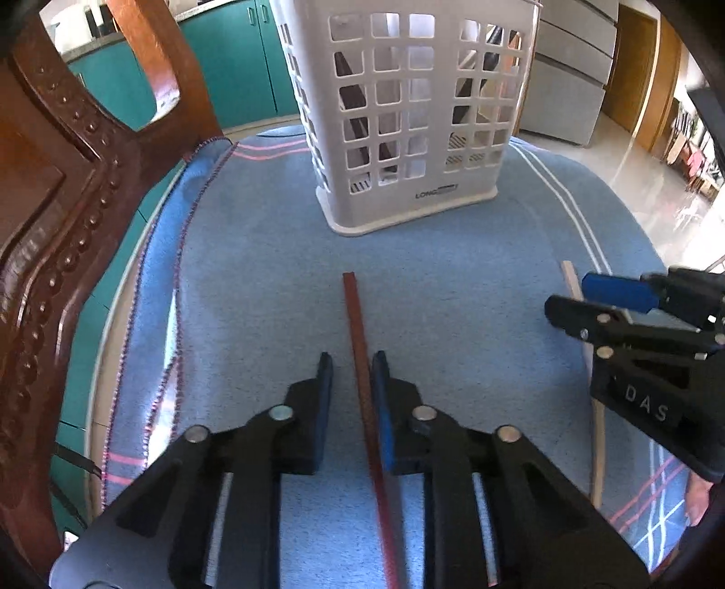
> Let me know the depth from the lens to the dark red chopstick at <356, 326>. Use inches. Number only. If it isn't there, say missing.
5.5
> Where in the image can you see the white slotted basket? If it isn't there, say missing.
<408, 113>
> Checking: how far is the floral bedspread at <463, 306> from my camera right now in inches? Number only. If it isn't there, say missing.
missing
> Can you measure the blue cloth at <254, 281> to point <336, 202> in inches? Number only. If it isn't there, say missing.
2.7
